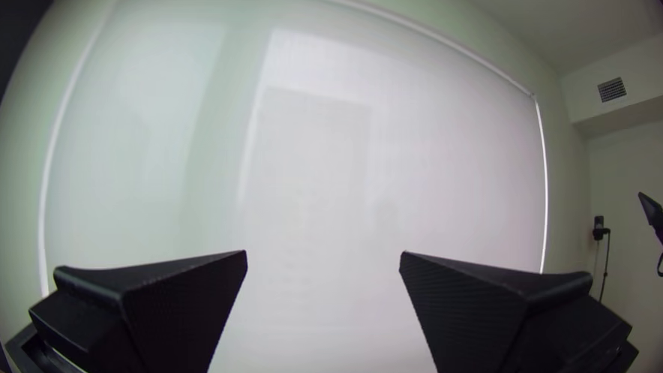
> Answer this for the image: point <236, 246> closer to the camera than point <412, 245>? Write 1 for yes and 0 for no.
1
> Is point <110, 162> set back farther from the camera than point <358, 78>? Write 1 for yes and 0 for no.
0
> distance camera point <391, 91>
71.0 cm
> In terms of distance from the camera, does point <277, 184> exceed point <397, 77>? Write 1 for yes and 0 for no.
0
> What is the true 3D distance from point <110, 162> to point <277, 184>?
44.4 cm
